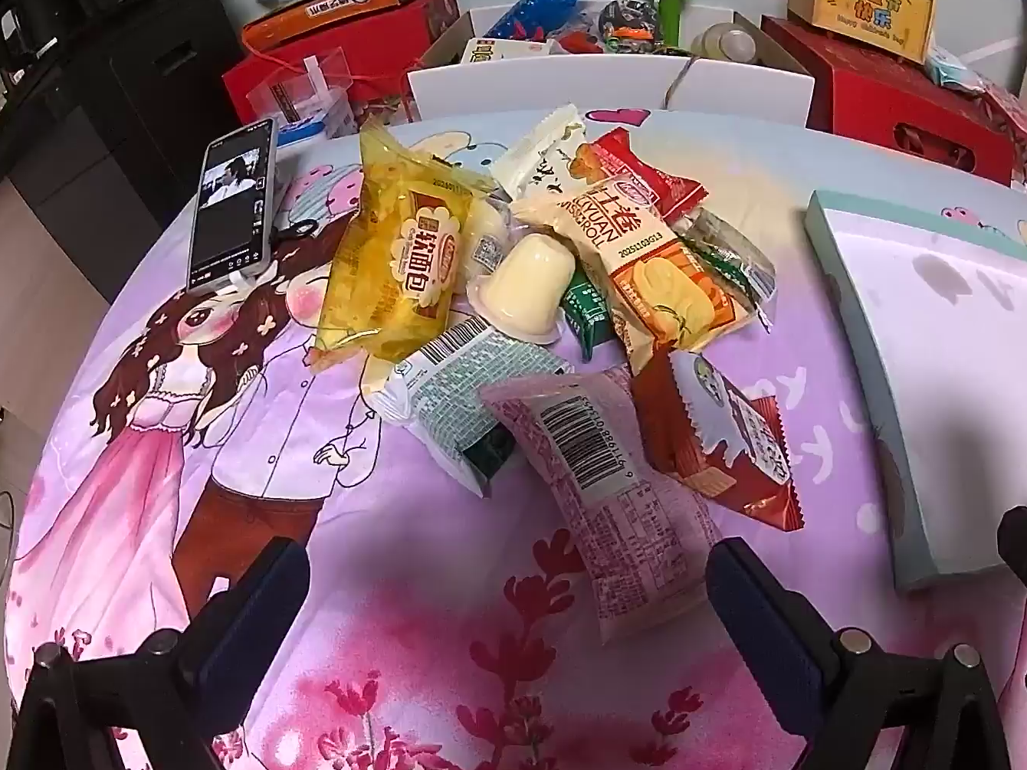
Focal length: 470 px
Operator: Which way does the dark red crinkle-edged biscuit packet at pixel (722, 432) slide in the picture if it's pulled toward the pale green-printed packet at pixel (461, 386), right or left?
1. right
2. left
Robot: 2
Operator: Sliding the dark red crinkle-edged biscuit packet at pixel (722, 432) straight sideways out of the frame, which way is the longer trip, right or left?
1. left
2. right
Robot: 1
